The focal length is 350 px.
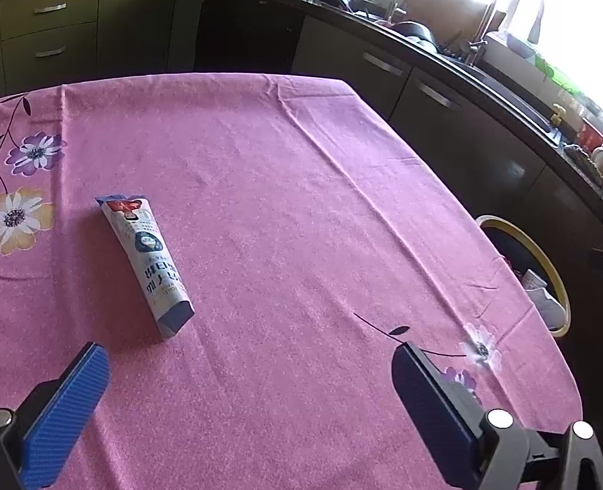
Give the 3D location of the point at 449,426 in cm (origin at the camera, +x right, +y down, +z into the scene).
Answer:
(4.0, 4.5, 7.4)

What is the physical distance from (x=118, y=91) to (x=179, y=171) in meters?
0.145

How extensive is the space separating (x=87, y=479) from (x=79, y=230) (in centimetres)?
16.8

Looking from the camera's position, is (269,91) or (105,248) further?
(269,91)

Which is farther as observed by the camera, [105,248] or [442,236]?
[442,236]

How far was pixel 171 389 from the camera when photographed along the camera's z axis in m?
0.164

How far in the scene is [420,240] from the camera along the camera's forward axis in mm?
324

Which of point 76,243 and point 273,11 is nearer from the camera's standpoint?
point 76,243

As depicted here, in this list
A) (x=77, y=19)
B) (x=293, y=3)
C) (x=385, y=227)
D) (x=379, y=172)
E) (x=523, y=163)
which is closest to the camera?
(x=385, y=227)

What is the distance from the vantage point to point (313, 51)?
962 millimetres

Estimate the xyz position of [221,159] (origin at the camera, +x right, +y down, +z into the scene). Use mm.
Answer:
(-74, -81, 311)

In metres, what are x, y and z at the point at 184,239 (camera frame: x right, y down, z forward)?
(-0.083, -0.004, 0.236)

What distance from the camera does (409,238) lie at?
320 mm

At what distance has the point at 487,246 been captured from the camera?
364 mm

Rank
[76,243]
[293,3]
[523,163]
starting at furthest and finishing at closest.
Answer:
[293,3], [523,163], [76,243]

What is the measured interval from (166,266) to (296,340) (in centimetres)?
9.2

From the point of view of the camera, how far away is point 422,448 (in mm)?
184

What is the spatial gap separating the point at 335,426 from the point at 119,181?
0.244 meters

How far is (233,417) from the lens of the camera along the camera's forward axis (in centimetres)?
16.6

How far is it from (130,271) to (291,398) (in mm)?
128

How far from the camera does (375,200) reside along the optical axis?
0.343 meters

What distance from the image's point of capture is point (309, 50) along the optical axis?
96.9cm

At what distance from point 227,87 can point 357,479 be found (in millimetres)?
414
